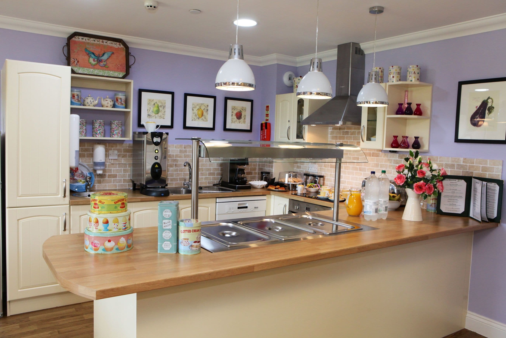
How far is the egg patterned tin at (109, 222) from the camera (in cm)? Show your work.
Edges: (87, 221), (130, 220)
Physical size ≈ 20.0 cm
Apparent size = √((130 - 87)² + (221 - 220)²) = 43 px
Focal length ≈ 390 px
Depth = focal length × physical size / apparent size = 390 × 20.0 / 43 = 181.4 cm
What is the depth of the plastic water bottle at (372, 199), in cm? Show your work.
Edges: (372, 170), (370, 220)
Physical size ≈ 36.6 cm
Apparent size = √((372 - 370)² + (220 - 170)²) = 50 px
Depth = focal length × physical size / apparent size = 390 × 36.6 / 50 = 285.5 cm
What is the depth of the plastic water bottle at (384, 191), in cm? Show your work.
Edges: (384, 170), (383, 219)
Physical size ≈ 37.4 cm
Apparent size = √((384 - 383)² + (219 - 170)²) = 49 px
Depth = focal length × physical size / apparent size = 390 × 37.4 / 49 = 297.7 cm
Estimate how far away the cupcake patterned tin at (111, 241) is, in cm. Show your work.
Edges: (84, 241), (132, 239)
Physical size ≈ 22.9 cm
Apparent size = √((132 - 84)² + (241 - 239)²) = 48 px
Depth = focal length × physical size / apparent size = 390 × 22.9 / 48 = 186.1 cm
